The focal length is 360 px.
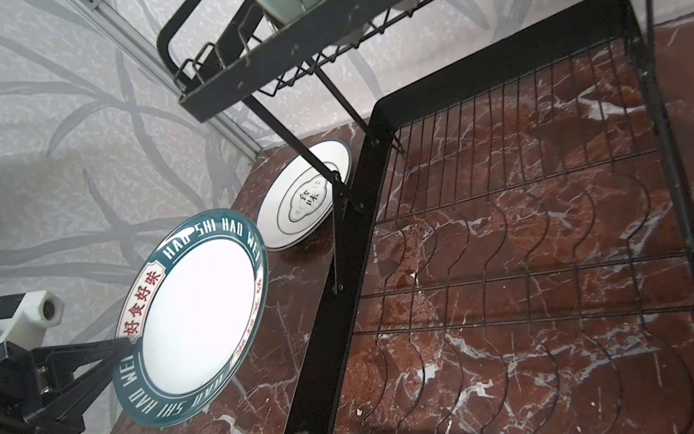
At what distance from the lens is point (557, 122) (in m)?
0.36

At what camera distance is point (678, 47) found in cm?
31.9

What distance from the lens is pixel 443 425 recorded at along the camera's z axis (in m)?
0.28

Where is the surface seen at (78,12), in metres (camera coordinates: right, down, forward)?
(-0.456, -0.325, 0.709)

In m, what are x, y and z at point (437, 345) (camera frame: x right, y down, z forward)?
(0.086, 0.112, 0.319)

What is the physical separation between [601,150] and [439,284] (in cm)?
19.4

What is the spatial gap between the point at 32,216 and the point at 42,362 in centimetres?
37.7

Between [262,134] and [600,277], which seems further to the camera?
[262,134]

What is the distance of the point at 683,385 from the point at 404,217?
29.7cm

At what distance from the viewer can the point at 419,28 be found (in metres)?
0.51

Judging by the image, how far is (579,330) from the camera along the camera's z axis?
248 millimetres

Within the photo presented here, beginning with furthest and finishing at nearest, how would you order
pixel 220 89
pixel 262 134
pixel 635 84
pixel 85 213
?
pixel 262 134, pixel 85 213, pixel 635 84, pixel 220 89

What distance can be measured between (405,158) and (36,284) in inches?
24.71

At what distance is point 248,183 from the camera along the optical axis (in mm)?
803

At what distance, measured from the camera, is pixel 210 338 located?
1.153ft

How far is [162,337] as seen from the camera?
1.270ft

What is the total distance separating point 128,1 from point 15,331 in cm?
53.6

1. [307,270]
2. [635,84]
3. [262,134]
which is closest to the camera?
[635,84]

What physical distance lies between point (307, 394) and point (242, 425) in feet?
0.58

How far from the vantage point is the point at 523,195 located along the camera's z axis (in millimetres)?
344

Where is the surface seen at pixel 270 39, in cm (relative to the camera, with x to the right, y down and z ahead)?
(-3.9, -8.6, 20.3)

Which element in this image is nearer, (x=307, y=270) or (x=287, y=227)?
(x=307, y=270)

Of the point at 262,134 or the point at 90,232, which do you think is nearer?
the point at 90,232
